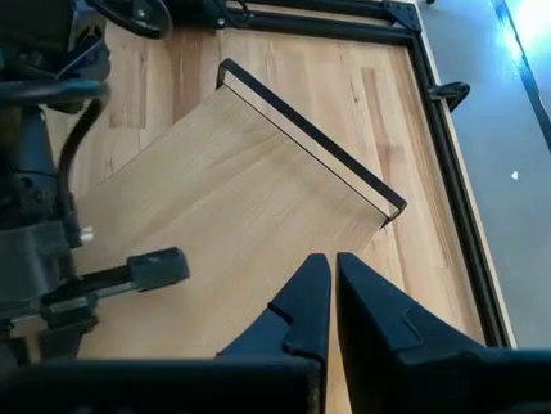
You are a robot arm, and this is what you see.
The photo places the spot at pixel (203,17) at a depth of 58.0 cm.
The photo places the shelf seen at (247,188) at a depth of 35.8 cm.
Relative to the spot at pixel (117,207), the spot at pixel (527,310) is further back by 119.1 cm.
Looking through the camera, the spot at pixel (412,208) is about 56.1 cm away.
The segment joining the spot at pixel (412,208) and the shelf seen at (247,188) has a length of 29.3 cm.
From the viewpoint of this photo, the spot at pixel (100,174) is 48.4 cm away.
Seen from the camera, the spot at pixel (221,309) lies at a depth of 31.6 cm.
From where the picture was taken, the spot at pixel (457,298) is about 52.3 cm away.
